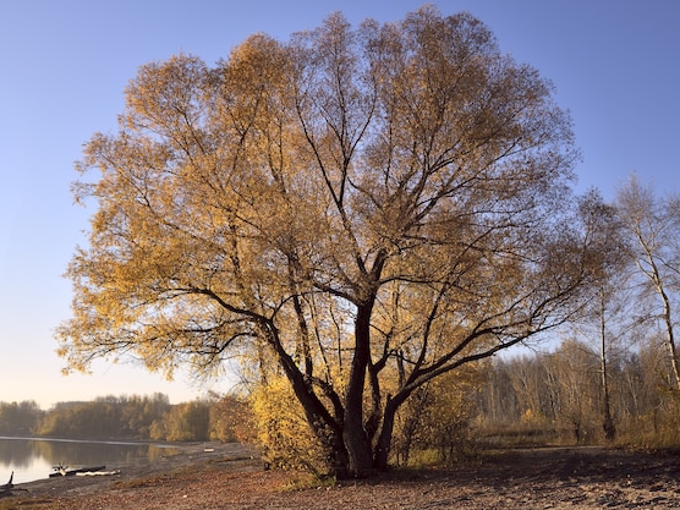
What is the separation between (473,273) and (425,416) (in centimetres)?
590

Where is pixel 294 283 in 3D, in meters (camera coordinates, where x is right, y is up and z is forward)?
(-1.07, -0.66, 13.99)

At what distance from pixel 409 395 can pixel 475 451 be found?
338cm

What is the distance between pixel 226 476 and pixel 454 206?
14.3 meters

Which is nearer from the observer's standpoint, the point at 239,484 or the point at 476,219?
the point at 476,219

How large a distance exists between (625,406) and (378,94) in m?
36.0

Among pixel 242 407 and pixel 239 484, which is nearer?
pixel 239 484

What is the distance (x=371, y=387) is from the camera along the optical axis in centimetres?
1640

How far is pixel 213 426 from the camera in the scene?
68408 millimetres

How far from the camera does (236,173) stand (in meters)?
15.2

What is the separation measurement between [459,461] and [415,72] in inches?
434

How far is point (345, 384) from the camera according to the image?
16439 millimetres

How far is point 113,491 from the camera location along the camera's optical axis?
2187cm

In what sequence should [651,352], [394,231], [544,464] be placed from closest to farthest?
[394,231] → [544,464] → [651,352]

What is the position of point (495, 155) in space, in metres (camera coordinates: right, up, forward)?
(3.81, 2.42, 14.52)

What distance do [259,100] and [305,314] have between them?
5756mm

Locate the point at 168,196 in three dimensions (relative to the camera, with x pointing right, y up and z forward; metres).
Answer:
(-4.21, 1.44, 14.78)

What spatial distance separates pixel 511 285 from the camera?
13843 millimetres

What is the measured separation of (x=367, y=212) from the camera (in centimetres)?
1413

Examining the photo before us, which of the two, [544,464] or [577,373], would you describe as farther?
[577,373]

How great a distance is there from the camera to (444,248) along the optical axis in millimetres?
13846

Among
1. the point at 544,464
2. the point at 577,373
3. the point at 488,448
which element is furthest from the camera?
the point at 577,373

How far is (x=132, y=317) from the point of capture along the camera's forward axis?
14158mm
